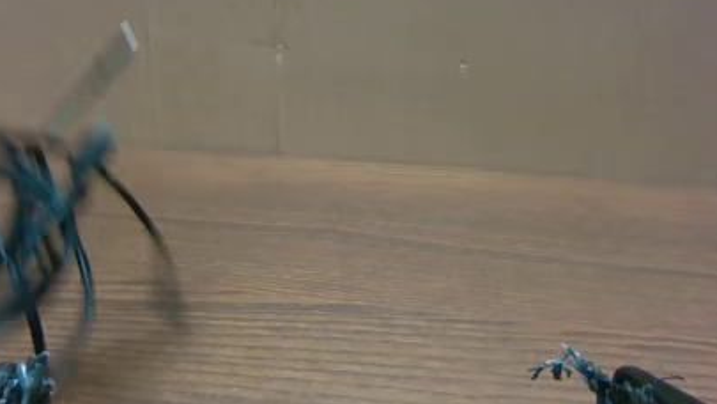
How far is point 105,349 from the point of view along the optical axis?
362mm

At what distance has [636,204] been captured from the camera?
22.00 inches

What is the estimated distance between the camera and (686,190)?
1.933 ft

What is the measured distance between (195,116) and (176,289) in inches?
11.03

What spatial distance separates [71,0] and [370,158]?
371 millimetres

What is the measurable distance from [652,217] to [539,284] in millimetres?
173

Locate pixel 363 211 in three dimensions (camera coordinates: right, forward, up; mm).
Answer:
(4, 534, -9)

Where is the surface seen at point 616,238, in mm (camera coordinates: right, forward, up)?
(220, 503, -31)

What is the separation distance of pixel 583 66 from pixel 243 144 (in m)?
0.367

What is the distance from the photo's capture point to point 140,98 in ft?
2.109

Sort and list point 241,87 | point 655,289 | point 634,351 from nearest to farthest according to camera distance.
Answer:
point 634,351
point 655,289
point 241,87

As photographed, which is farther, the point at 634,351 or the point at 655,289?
the point at 655,289

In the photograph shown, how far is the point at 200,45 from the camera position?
1.992 ft

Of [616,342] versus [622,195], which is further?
[622,195]

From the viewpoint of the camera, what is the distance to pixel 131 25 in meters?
0.608

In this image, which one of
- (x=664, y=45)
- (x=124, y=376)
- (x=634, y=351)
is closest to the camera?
(x=124, y=376)

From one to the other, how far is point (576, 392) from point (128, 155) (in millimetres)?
514

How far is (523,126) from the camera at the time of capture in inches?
23.66

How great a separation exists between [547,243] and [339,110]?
0.844 feet

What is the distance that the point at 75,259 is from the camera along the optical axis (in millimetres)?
451

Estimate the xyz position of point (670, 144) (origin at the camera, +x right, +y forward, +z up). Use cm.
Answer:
(31.2, 58.9, 5.8)

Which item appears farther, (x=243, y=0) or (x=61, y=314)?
(x=243, y=0)

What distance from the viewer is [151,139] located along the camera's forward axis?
2.176ft
